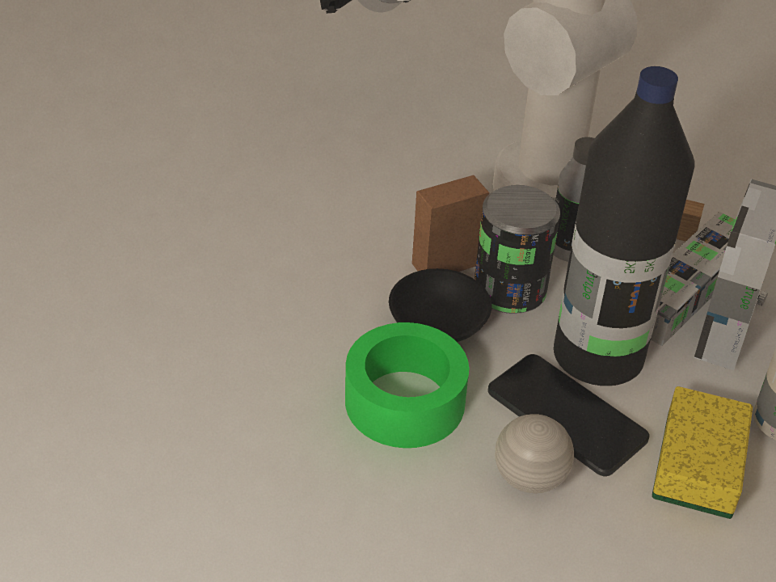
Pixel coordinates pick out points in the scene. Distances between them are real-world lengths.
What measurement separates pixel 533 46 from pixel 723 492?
468 mm

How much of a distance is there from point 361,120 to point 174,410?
0.49 metres

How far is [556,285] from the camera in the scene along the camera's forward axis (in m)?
1.24

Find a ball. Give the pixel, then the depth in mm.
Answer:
(534,453), 998 mm

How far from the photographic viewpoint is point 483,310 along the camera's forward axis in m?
1.18

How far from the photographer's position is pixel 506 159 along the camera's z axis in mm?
1336

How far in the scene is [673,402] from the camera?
3.530 ft

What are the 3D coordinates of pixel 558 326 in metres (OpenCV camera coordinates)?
(0.161, 0.034, 1.142)

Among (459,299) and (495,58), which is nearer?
(459,299)

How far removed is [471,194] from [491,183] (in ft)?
0.58

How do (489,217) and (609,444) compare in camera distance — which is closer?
(609,444)

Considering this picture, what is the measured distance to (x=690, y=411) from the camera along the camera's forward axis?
1.07m

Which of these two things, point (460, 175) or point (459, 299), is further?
point (460, 175)

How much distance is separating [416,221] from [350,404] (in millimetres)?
223

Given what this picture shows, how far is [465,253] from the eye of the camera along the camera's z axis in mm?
1234

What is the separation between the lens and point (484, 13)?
163.8cm

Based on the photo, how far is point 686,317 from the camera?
3.926ft

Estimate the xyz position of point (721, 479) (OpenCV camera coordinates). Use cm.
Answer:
(27.8, 15.7, 101.3)

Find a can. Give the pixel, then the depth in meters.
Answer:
(516,246), 1.142 meters
